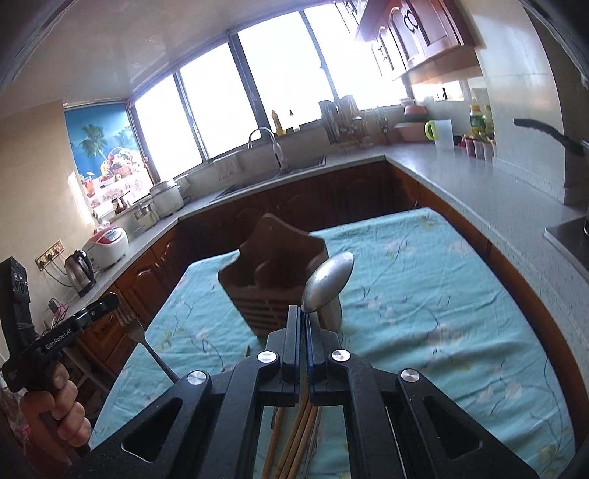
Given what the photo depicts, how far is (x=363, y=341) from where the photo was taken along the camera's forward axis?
29.5cm

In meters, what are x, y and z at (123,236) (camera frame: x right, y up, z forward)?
(-1.072, 0.101, 1.077)

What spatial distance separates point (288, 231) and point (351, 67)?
1.916 meters

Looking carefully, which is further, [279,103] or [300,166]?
[279,103]

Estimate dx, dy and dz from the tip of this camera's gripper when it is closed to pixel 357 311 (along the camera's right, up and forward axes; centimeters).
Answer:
(9.2, -5.8, 22.0)

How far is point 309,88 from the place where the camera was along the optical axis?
1525 mm

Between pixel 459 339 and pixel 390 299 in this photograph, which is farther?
pixel 390 299

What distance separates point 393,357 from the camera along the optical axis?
25.6cm

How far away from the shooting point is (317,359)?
0.248 feet

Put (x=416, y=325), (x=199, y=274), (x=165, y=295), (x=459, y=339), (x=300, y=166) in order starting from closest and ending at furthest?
(x=459, y=339), (x=416, y=325), (x=199, y=274), (x=165, y=295), (x=300, y=166)

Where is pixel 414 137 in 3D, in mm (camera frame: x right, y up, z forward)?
(773, 769, 1237)

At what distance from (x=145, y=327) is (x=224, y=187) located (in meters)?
1.312

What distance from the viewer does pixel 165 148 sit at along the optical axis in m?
1.884

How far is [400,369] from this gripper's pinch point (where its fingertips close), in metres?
0.198

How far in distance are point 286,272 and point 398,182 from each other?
93.9 cm

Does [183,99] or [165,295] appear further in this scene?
[183,99]

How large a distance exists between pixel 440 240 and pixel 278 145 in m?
1.418

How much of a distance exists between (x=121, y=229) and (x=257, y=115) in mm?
1414

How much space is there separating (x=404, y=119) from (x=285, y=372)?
176.5 centimetres

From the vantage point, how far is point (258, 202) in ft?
4.384

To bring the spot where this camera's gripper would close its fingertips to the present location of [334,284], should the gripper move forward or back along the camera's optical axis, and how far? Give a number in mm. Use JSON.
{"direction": "back", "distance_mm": 22}

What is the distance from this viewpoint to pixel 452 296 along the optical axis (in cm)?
29.5

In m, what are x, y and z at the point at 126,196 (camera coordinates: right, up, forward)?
(-1.537, 0.496, 1.537)

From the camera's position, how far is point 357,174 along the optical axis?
3.842 feet

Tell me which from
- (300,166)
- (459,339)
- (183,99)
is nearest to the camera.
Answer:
(459,339)

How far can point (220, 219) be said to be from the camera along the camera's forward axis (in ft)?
4.669

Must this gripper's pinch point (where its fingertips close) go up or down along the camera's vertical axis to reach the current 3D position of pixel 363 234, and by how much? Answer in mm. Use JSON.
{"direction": "up", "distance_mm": 81}
